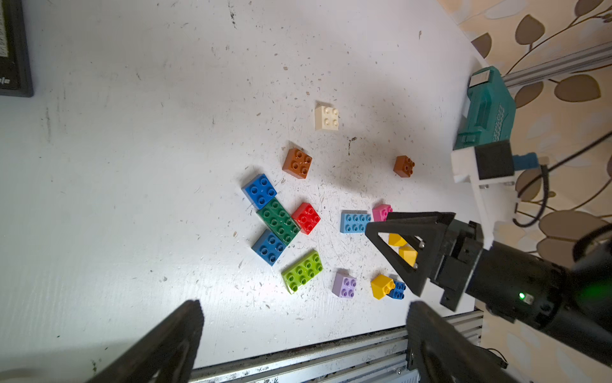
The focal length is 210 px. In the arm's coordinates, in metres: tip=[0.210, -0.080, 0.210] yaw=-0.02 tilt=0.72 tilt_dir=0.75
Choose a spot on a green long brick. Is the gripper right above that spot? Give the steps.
Green long brick: at (275, 216)
Spot straight below the gripper: (218, 236)
Gap right in the image: about 0.071 m
Gap up in the image: about 0.020 m
Image right, in the arm's axes = (cos(yaw), sin(yaw)) = (cos(-0.02), sin(-0.02)) = (1.000, -0.020)
Image up, in the arm's axes = (-sin(yaw), cos(yaw)) = (0.020, 1.000)
Move = gap right * image right + gap up * image up = 0.071 * (1.000, -0.020) + 0.020 * (0.020, 1.000) = (0.071, 0.019) m
New position = tip + move = (0.210, -0.080) + (0.071, 0.019) = (0.281, -0.061) m
Distance to move = sqrt(0.071^2 + 0.019^2) = 0.073 m
Lined up (within 0.02 m)? 0.073 >= 0.02, so no
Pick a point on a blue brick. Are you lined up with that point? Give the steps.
Blue brick: at (260, 190)
Spot straight below the gripper: (218, 236)
Gap right in the image: about 0.046 m
Gap up in the image: about 0.053 m
Image right, in the arm's axes = (cos(yaw), sin(yaw)) = (cos(-0.02), sin(-0.02)) = (1.000, -0.020)
Image up, in the arm's axes = (-sin(yaw), cos(yaw)) = (0.020, 1.000)
Move = gap right * image right + gap up * image up = 0.046 * (1.000, -0.020) + 0.053 * (0.020, 1.000) = (0.047, 0.052) m
New position = tip + move = (0.210, -0.080) + (0.047, 0.052) = (0.257, -0.028) m
Distance to move = sqrt(0.047^2 + 0.052^2) = 0.070 m
Lined up (within 0.02 m)? 0.070 >= 0.02, so no
